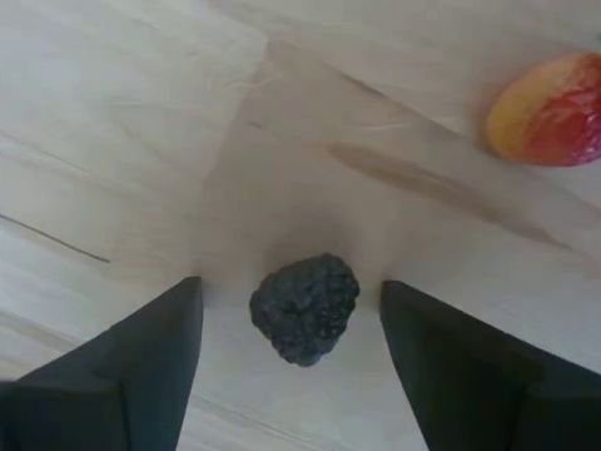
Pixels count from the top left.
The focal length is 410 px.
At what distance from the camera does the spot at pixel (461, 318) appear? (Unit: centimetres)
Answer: 8
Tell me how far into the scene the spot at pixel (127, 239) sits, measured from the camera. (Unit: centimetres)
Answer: 10
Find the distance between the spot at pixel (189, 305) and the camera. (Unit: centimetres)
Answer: 8
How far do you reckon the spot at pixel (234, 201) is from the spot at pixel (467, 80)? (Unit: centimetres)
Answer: 6
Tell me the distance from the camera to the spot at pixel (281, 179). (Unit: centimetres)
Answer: 10
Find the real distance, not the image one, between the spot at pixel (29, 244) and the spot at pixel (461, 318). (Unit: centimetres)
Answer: 10
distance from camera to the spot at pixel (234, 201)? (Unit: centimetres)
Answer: 10
